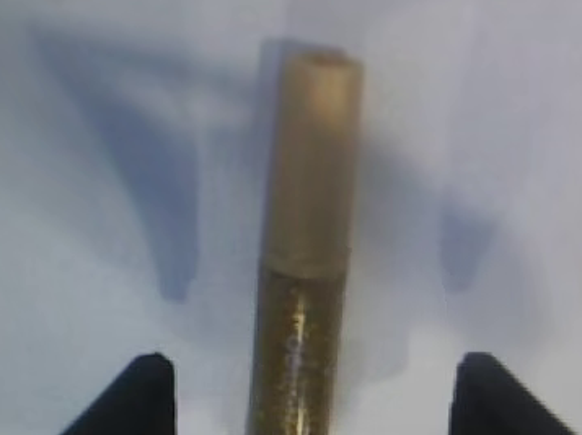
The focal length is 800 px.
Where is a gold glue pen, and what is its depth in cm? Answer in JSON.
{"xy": [304, 268], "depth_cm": 11.9}
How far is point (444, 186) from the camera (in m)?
0.13
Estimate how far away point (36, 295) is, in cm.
13.1
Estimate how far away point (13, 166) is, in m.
0.12
